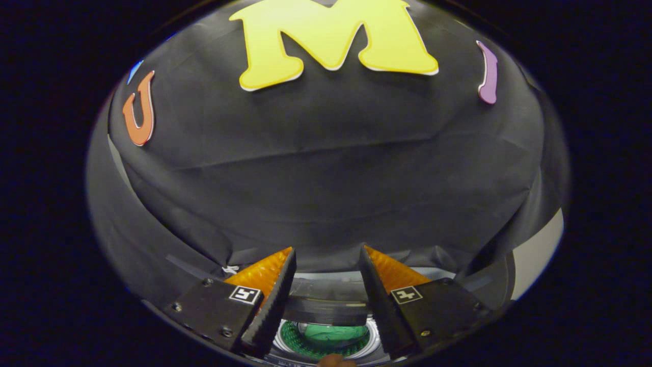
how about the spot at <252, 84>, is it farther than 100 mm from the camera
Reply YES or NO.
YES.
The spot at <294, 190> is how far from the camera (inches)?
~16.9 in.
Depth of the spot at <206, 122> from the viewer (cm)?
~26.8 cm.
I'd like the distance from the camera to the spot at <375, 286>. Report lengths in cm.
~8.6 cm.
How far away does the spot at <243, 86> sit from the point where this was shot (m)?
~0.218 m.
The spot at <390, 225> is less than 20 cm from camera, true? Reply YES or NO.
NO.
